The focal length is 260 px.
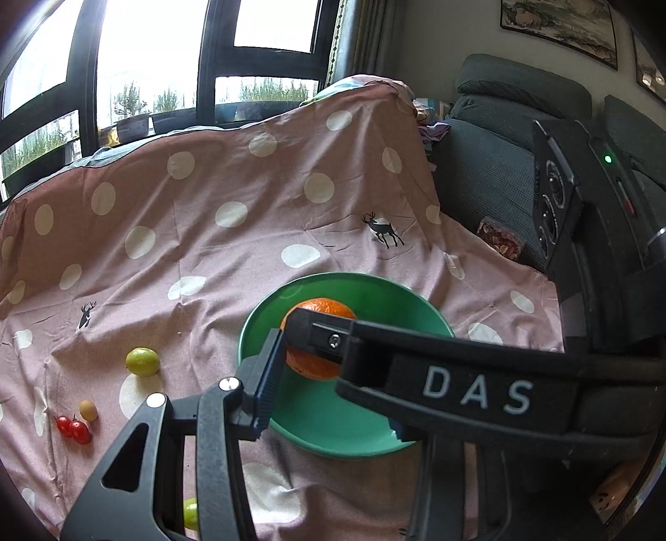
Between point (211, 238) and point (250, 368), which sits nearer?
point (250, 368)

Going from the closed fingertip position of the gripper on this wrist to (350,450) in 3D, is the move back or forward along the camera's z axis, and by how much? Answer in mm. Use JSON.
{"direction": "forward", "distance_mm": 65}

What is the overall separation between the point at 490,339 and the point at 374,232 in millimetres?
305

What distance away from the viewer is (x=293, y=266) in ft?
1.361

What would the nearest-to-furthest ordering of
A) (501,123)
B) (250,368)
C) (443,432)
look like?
(443,432)
(250,368)
(501,123)

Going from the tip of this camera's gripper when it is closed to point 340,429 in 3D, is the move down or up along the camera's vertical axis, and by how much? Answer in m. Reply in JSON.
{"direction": "down", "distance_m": 0.120}

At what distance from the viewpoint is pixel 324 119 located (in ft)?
1.836

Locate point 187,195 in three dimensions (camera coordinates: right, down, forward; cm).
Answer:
(-30.6, -16.1, 45.3)

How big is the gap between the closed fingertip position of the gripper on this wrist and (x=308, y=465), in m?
0.153

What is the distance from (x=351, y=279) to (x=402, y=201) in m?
0.341

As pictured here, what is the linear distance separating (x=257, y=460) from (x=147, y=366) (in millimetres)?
168

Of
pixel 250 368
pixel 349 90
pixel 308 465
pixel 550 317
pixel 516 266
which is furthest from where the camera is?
pixel 349 90

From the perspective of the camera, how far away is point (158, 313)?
0.268 meters

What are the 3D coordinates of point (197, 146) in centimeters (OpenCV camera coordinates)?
(-31.3, -29.0, 47.3)

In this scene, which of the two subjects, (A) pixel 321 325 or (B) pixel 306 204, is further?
(B) pixel 306 204

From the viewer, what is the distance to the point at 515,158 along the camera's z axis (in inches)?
21.84

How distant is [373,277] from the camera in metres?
0.294

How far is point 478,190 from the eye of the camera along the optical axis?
22.91 inches

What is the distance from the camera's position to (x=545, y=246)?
97 millimetres

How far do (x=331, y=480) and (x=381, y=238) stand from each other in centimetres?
43.6

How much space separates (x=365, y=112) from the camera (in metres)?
0.534

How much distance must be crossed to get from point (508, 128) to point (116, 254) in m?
1.101

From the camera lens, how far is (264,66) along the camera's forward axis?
0.907 m

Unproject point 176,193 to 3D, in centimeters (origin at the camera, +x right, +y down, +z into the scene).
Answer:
(-32.9, -16.5, 44.3)

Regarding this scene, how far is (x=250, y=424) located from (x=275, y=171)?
1.815 ft

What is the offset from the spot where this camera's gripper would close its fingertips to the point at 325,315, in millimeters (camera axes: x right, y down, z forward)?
(-3, -17, -27)

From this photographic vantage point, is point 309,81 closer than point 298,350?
No
